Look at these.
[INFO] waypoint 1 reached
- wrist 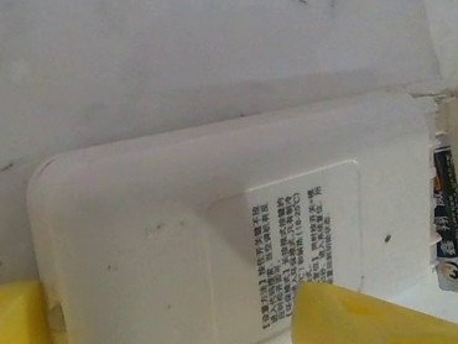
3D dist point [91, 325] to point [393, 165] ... 3 inches.
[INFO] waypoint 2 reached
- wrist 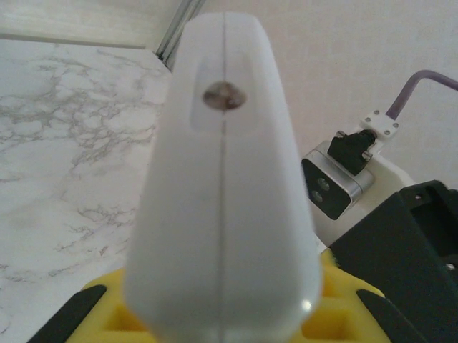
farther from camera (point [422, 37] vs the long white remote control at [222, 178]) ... Point [422, 37].
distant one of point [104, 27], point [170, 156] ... Point [104, 27].
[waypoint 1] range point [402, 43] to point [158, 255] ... 4 inches.
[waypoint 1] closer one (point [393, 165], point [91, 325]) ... Point [91, 325].
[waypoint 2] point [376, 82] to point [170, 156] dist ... 24 inches.
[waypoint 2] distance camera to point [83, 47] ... 23 inches.
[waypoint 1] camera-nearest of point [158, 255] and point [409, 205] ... Point [158, 255].
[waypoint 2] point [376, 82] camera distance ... 22 inches.
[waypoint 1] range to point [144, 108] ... 4 inches.
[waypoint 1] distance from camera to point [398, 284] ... 5 inches.
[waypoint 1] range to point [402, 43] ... 6 inches.
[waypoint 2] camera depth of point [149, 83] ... 25 inches.
